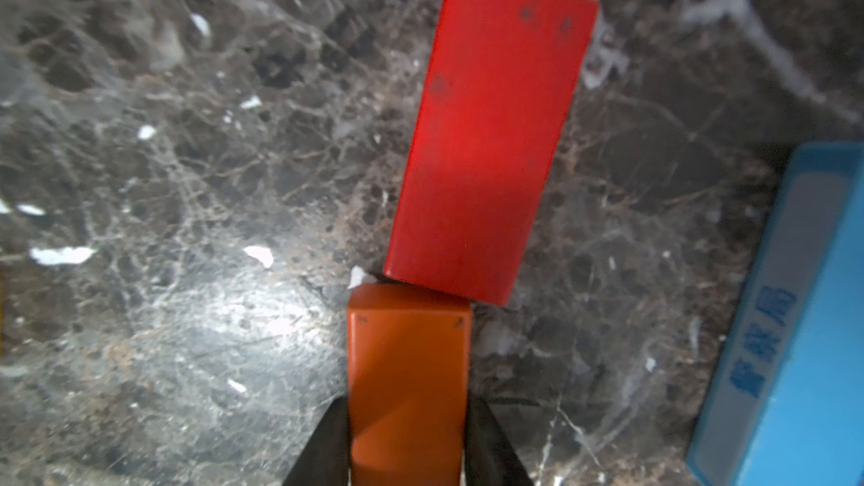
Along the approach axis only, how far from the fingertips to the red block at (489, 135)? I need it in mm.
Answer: 6 millimeters
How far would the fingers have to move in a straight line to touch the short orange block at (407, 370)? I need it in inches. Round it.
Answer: 1 inch
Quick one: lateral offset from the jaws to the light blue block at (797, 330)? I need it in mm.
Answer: 87 millimeters right
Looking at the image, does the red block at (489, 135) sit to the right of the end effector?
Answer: Yes
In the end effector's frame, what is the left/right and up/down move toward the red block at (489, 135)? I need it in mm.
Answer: 17 millimeters right and 72 millimeters up
